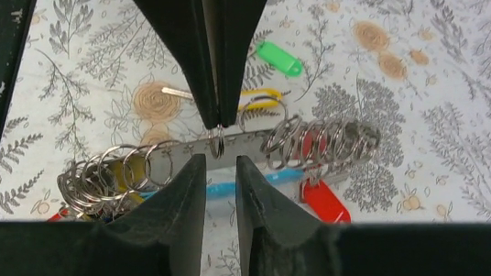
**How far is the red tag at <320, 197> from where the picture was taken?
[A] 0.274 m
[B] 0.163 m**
[A] 0.274 m

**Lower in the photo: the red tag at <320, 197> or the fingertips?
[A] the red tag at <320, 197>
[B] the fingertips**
[A] the red tag at <320, 197>

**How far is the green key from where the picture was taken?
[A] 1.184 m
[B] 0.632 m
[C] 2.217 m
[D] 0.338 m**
[D] 0.338 m

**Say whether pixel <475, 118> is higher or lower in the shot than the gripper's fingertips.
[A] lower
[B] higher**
[B] higher

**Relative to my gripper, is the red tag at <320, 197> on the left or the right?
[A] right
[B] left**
[A] right

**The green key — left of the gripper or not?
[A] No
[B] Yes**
[A] No

